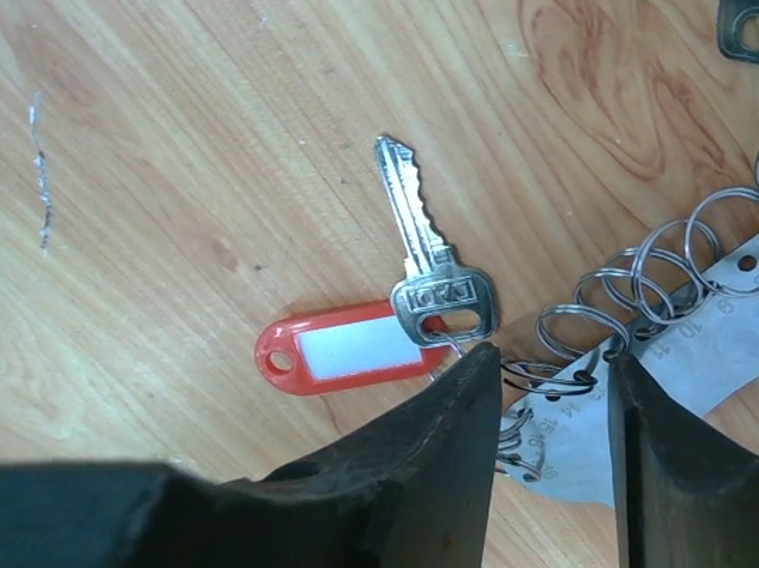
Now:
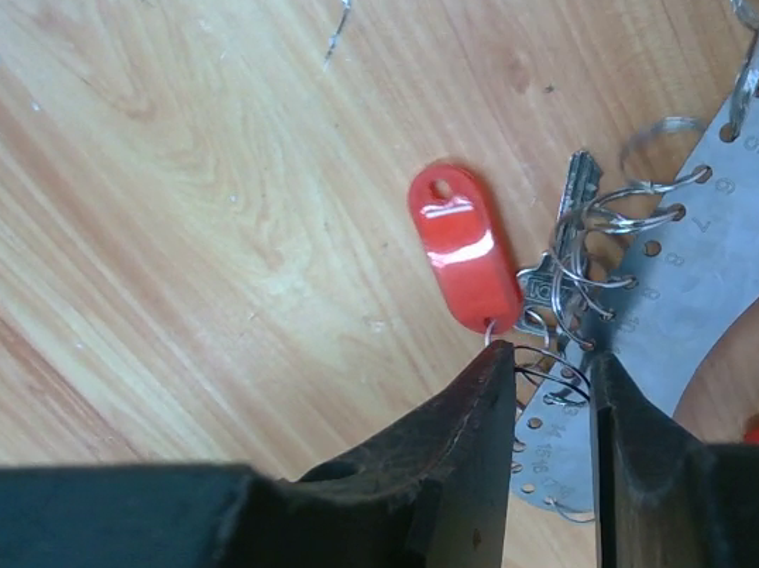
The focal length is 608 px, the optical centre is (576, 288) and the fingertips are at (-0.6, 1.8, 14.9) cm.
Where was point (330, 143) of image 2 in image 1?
[72, 315]
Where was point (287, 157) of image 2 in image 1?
[33, 327]
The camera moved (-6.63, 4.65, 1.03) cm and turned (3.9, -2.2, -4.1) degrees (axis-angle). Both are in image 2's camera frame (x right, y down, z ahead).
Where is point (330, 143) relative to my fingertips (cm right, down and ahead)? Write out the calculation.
In image 1: (72, 315)
Lens distortion: small
With the camera's turn undone = (72, 315) rotated by (-3.9, 2.2, 4.1) degrees = (107, 321)
Disparity in x = 107 − 330 = -223 px
Pixels from centre = 107 − 576 = -469 px
Depth = (focal length × move right − pixels from centre × move ahead) ÷ disparity = (608 × (-6.63) − (-469) × 1.03) ÷ (-223) = (-4031.04 − (-483.07)) ÷ (-223) = -3547.97 ÷ (-223) = 15.9 cm
Right of the camera = (x − centre x) × depth ÷ focal length = (330 − 576) × 15.9 ÷ 608 = -6.4 cm
Down from the camera = (y − centre y) × depth ÷ focal length = (143 − 288) × 15.9 ÷ 608 = -3.8 cm
Offset = (right, down, depth) − fingertips = (-6.4, -3.8, 15.9) − (-0.6, 1.8, 14.9) = (-5.8, -5.6, 1.0) cm
Would closing now pinch that exact spot? no
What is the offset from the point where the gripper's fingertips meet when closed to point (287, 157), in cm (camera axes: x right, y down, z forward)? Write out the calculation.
In image 1: (33, 327)
Lens distortion: small
With the camera's turn undone = (33, 327) rotated by (-3.9, 2.2, 4.1) degrees = (69, 330)
Disparity in x = 69 − 287 = -218 px
Pixels from centre = 69 − 576 = -507 px
Depth = (focal length × move right − pixels from centre × move ahead) ÷ disparity = (608 × (-6.63) − (-507) × 1.03) ÷ (-218) = (-4031.04 − (-522.21)) ÷ (-218) = -3508.83 ÷ (-218) = 16.1 cm
Right of the camera = (x − centre x) × depth ÷ focal length = (287 − 576) × 16.1 ÷ 608 = -7.7 cm
Down from the camera = (y − centre y) × depth ÷ focal length = (157 − 288) × 16.1 ÷ 608 = -3.5 cm
Offset = (right, down, depth) − fingertips = (-7.7, -3.5, 16.1) − (-0.6, 1.8, 14.9) = (-7.1, -5.3, 1.2) cm
Would closing now pinch that exact spot? no
